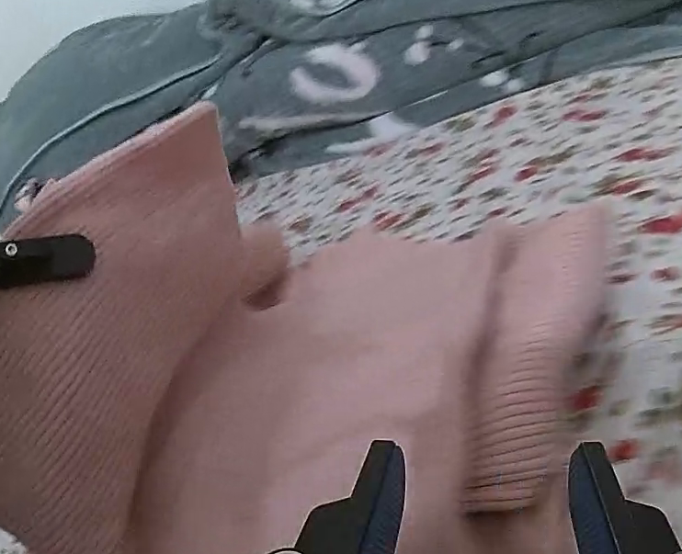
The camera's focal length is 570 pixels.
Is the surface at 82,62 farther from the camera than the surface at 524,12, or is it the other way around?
the surface at 82,62
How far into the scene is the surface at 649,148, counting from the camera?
~322 mm
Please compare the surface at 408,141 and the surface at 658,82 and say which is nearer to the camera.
the surface at 658,82
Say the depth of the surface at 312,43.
~588 mm
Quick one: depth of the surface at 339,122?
~596 mm
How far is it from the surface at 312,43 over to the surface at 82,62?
~398 mm
